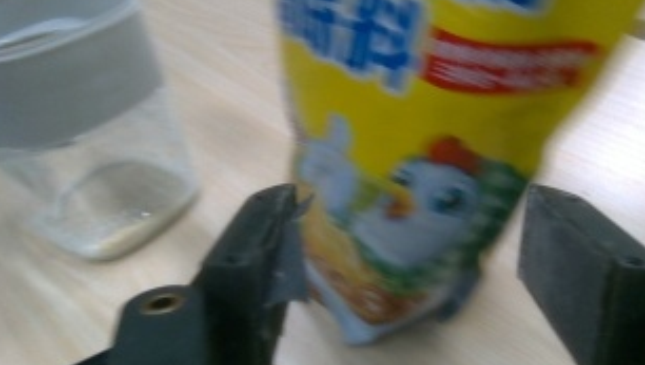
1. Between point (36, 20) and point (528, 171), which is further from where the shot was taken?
Point (36, 20)
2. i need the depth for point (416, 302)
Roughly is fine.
Around 16 centimetres
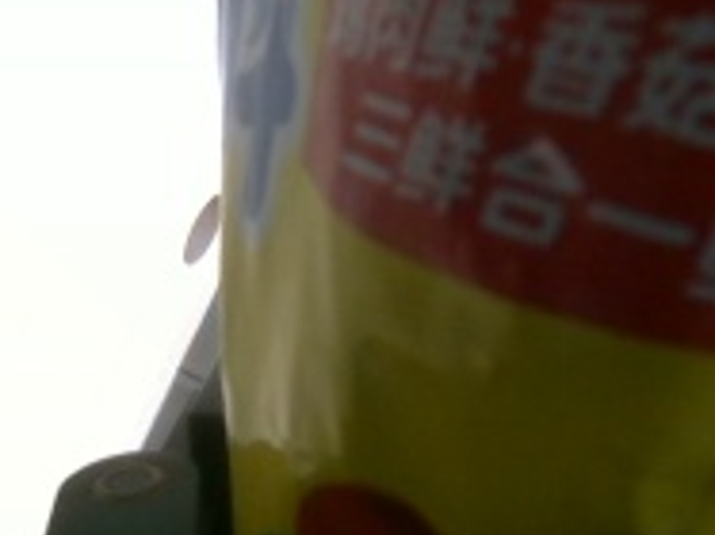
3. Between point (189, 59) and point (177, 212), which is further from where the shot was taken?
Point (177, 212)
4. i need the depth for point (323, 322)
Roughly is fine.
Around 6 centimetres
